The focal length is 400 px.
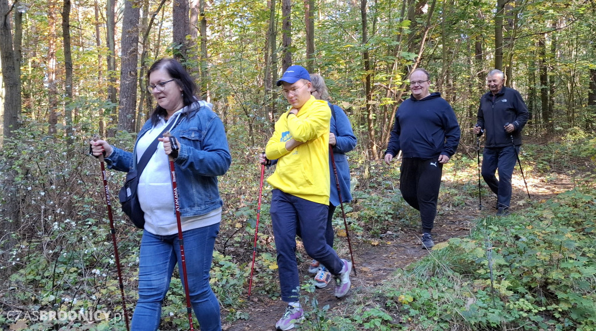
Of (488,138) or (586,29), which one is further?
(586,29)

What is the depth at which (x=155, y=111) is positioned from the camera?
295 centimetres

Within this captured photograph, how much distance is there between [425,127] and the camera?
5172mm

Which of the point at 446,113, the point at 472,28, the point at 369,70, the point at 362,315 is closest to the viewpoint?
the point at 362,315

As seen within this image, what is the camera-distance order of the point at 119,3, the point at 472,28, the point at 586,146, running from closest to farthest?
the point at 586,146, the point at 472,28, the point at 119,3

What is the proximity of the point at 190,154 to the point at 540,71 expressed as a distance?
17.9 metres

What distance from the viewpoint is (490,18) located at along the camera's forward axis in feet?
35.7

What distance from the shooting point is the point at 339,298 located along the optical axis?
3975 mm

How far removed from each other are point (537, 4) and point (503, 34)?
10.8 feet

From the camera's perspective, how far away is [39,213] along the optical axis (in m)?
5.19

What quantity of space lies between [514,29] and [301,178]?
11933mm

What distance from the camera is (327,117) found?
342cm

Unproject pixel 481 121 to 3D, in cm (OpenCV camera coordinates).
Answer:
(340, -82, 735)

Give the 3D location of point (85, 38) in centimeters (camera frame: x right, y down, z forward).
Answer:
(-1099, -660, 2056)

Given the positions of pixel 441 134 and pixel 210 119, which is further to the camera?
pixel 441 134

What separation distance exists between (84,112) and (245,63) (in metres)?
4.36

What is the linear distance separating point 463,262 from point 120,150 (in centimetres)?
349

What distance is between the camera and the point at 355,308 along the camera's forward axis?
11.8 ft

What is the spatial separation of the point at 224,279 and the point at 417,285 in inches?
76.6

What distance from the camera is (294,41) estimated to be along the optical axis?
15.2 m

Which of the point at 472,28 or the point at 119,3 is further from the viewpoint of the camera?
the point at 119,3

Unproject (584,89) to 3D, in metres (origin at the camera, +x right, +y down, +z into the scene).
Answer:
(13.02, -3.46, 18.03)

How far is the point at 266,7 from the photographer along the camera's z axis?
12219mm
